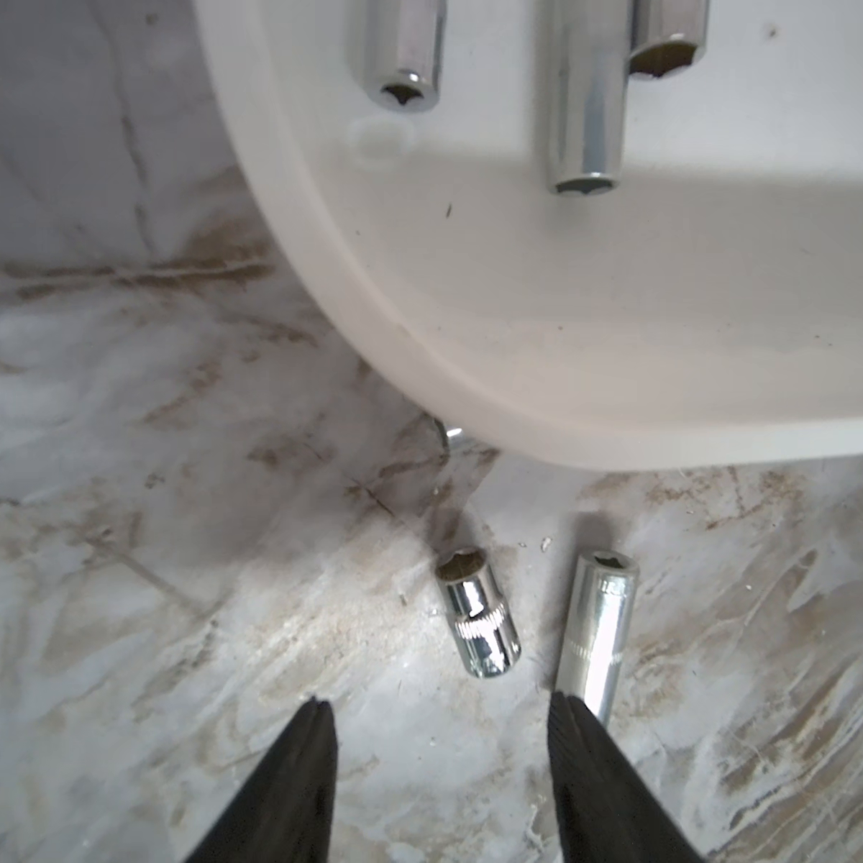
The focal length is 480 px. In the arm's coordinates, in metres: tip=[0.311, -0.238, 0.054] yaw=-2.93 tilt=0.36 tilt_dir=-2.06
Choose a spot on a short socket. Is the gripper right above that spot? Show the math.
Short socket: pixel (479, 615)
Going straight down, the gripper lands at: (410, 613)
Gap right in the image: about 0.015 m
Gap up in the image: about 0.006 m
Image right, in the arm's axes = (cos(yaw), sin(yaw)) = (cos(-2.93), sin(-2.93)) = (-0.978, -0.210)
Image up, in the arm's axes = (-sin(yaw), cos(yaw)) = (0.210, -0.978)
Move = gap right * image right + gap up * image up = 0.015 * (-0.978, -0.210) + 0.006 * (0.210, -0.978) = (-0.013, -0.009) m
Goal = tip + move = (0.311, -0.238) + (-0.013, -0.009) = (0.298, -0.247) m
Length of the move = sqrt((-0.013)^2 + (-0.009)^2) = 0.016 m
Lined up (within 0.02 m)? 0.016 < 0.02, so yes
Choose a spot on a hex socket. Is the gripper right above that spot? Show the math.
Hex socket: pixel (608, 573)
Going straight down, the gripper lands at: (410, 613)
Gap right in the image: about 0.051 m
Gap up in the image: about 0.013 m
Image right, in the arm's axes = (cos(yaw), sin(yaw)) = (cos(-2.93), sin(-2.93)) = (-0.978, -0.210)
Image up, in the arm's axes = (-sin(yaw), cos(yaw)) = (0.210, -0.978)
Move = gap right * image right + gap up * image up = 0.051 * (-0.978, -0.210) + 0.013 * (0.210, -0.978) = (-0.047, -0.023) m
Goal = tip + move = (0.311, -0.238) + (-0.047, -0.023) = (0.264, -0.261) m
Length of the move = sqrt((-0.047)^2 + (-0.023)^2) = 0.052 m
Lined up (within 0.02 m)? 0.052 >= 0.02, so no
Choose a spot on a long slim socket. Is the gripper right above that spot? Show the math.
Long slim socket: pixel (590, 52)
Going straight down, the gripper lands at: (410, 613)
Gap right in the image: about 0.038 m
Gap up in the image: about 0.126 m
Image right, in the arm's axes = (cos(yaw), sin(yaw)) = (cos(-2.93), sin(-2.93)) = (-0.978, -0.210)
Image up, in the arm's axes = (-sin(yaw), cos(yaw)) = (0.210, -0.978)
Move = gap right * image right + gap up * image up = 0.038 * (-0.978, -0.210) + 0.126 * (0.210, -0.978) = (-0.011, -0.131) m
Goal = tip + move = (0.311, -0.238) + (-0.011, -0.131) = (0.300, -0.369) m
Length of the move = sqrt((-0.011)^2 + (-0.131)^2) = 0.131 m
Lined up (within 0.02 m)? 0.131 >= 0.02, so no
